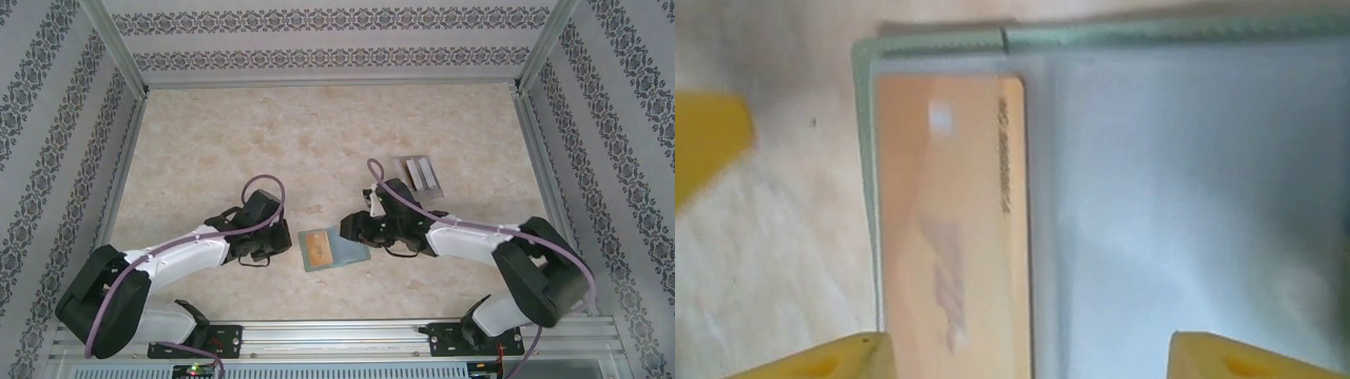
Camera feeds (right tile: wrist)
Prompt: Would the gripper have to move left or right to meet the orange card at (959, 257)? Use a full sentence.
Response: Horizontally, the orange card at (959, 257) is offset from the gripper to the left.

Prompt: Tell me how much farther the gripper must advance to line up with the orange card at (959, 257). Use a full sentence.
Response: The approach depth from the fingertips to the orange card at (959, 257) is about 2.7 inches.

